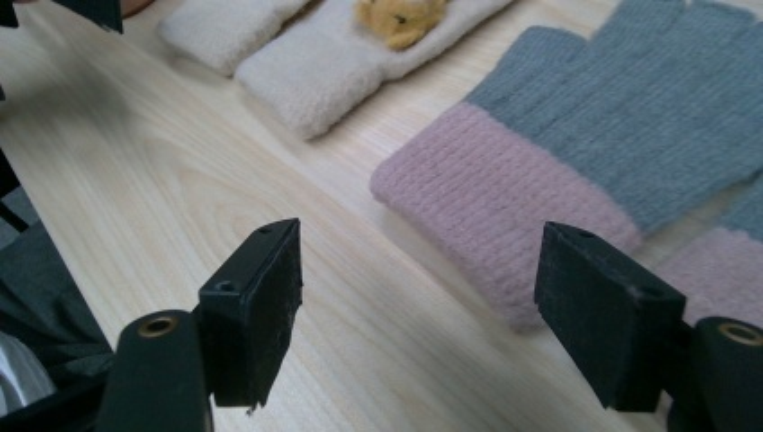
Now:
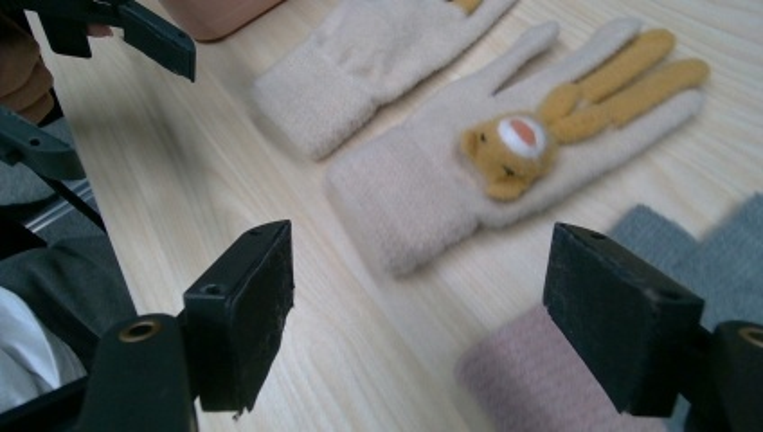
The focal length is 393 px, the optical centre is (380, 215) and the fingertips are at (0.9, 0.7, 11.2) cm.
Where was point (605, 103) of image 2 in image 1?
out of view
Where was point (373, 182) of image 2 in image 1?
[279, 65]
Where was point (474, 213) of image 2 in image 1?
[375, 63]
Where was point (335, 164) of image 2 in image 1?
[243, 63]
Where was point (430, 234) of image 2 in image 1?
[336, 86]
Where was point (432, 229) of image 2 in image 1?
[337, 81]
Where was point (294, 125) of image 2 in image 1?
[201, 43]
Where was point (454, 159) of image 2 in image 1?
[353, 32]
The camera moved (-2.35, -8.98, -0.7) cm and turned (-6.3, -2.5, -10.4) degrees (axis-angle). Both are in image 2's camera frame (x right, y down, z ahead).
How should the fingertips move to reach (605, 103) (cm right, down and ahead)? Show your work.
Match in image 1: out of view, so can't triangulate
Estimated depth: about 19.8 cm
Right of the camera = (x - centre x) * depth / focal length = (605 - 380) * 19.8 / 393 = 11.3 cm
Down from the camera = (y - centre y) * depth / focal length = (103 - 215) * 19.8 / 393 = -5.6 cm
Offset = (right, down, depth) - fingertips = (11.3, -5.6, 19.8) - (0.9, 0.7, 11.2) = (10.4, -6.3, 8.6) cm
Would closing now pinch that exact spot? no
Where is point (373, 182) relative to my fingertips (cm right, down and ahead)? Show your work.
Match in image 1: (279, 65)
Lens distortion: small
Corrected for the turn = (279, 65) rotated by (6.3, 2.5, 10.4) degrees = (326, 0)
Parallax in y = 0 - 182 = -182 px
Pixels from centre = 0 - 215 = -215 px
Depth = (focal length * move down - pixels from centre * move ahead) / parallax = (393 * (-8.98) - (-215) * (-0.7)) / (-182) = (-3529.14 - 150.5) / (-182) = -3679.64 / (-182) = 20.2 cm
Right of the camera = (x - centre x) * depth / focal length = (373 - 380) * 20.2 / 393 = -0.4 cm
Down from the camera = (y - centre y) * depth / focal length = (182 - 215) * 20.2 / 393 = -1.7 cm
Offset = (right, down, depth) - fingertips = (-0.4, -1.7, 20.2) - (0.9, 0.7, 11.2) = (-1.3, -2.4, 9.0) cm
Would closing now pinch that exact spot? no
